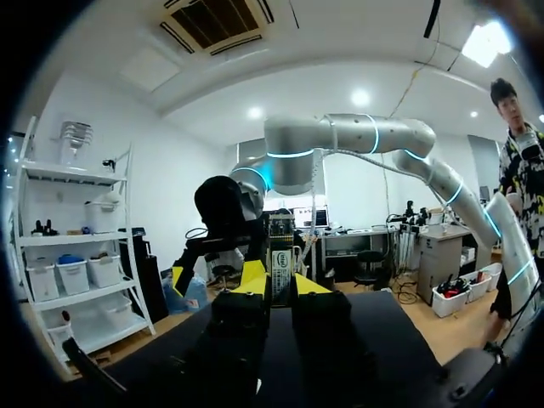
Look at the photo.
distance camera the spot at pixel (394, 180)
260.2 centimetres
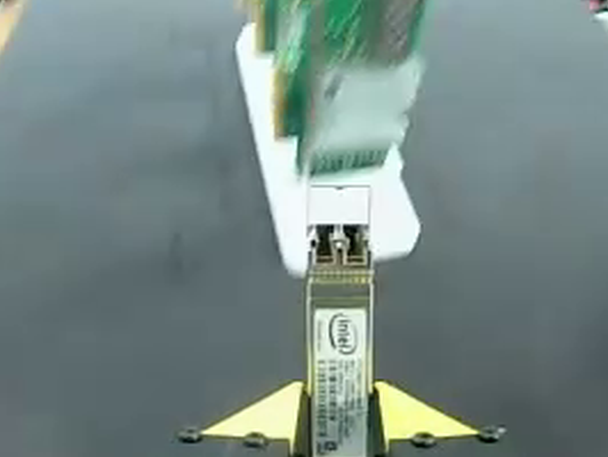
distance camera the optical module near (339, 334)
11.0 centimetres
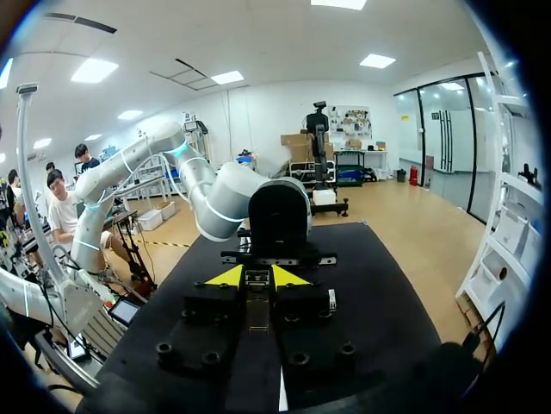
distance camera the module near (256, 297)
9.6 centimetres
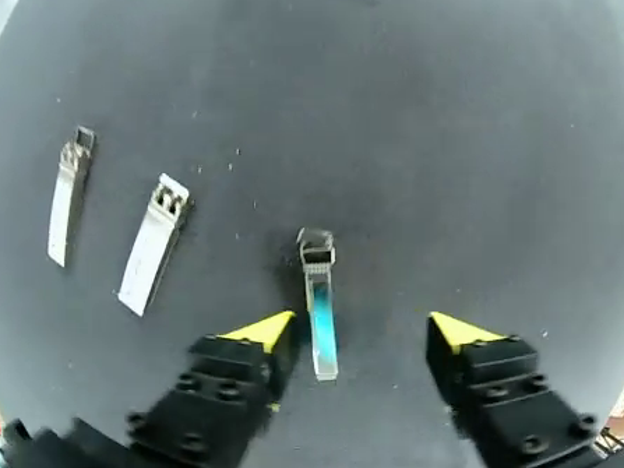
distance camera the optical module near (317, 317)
10.7 centimetres
